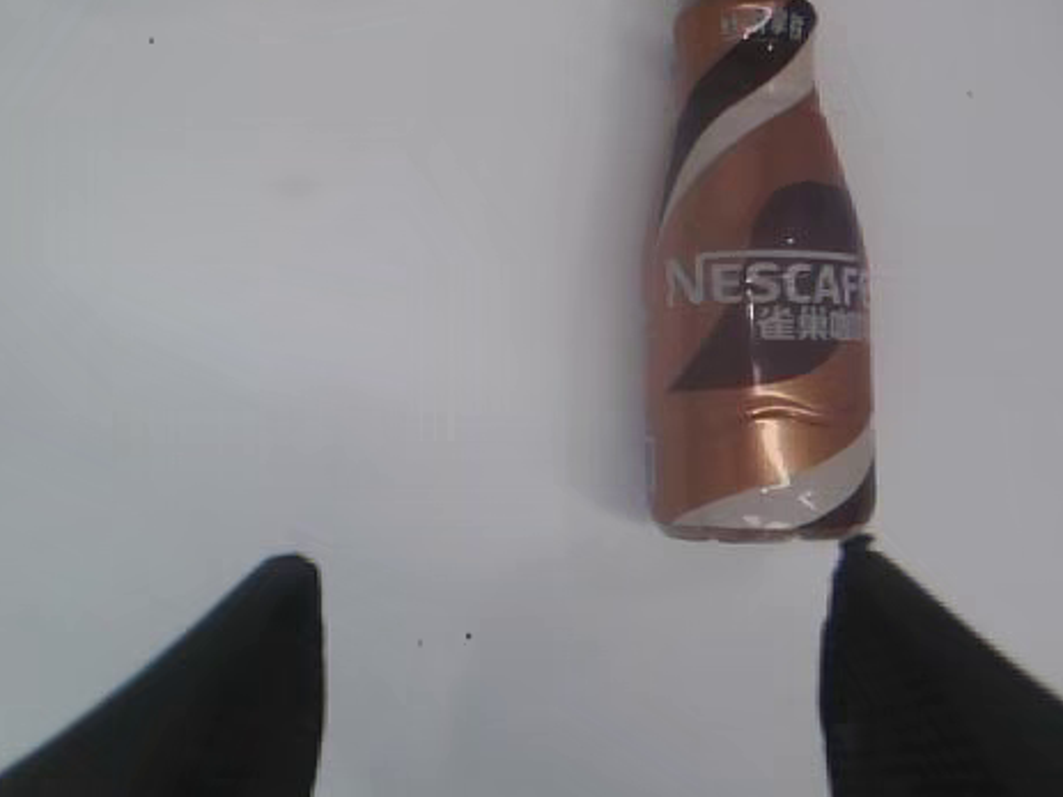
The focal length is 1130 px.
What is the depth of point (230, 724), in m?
0.090
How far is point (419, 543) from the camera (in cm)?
30.4
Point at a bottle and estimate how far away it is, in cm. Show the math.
Pixel: (754, 260)
Edges: (656, 219), (856, 214)
Size in pixels = sqrt((856 - 656)^2 + (219 - 214)^2) = 200 px
Physical size: about 4.9 cm
Depth = focal length * physical size / size in pixels = 1130 * 4.9 / 200 = 27.7 cm
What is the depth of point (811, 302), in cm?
26.8
